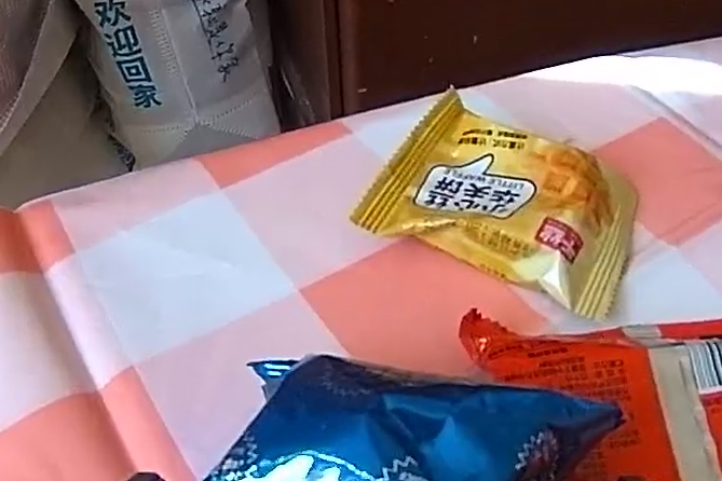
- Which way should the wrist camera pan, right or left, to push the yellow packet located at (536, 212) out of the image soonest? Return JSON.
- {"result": "left"}
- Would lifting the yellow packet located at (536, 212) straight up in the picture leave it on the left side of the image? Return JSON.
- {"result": "no"}
